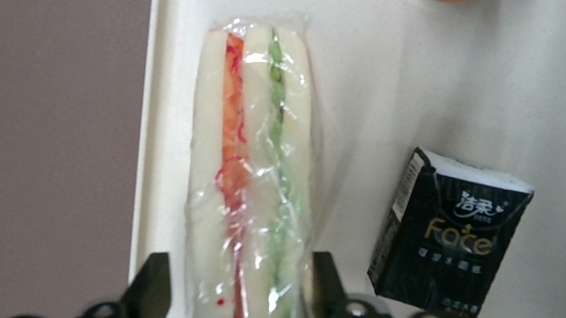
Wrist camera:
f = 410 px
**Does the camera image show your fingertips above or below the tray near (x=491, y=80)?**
below

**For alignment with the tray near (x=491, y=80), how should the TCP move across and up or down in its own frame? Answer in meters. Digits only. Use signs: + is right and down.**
0.121, -0.069

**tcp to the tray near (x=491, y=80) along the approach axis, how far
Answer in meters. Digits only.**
0.060

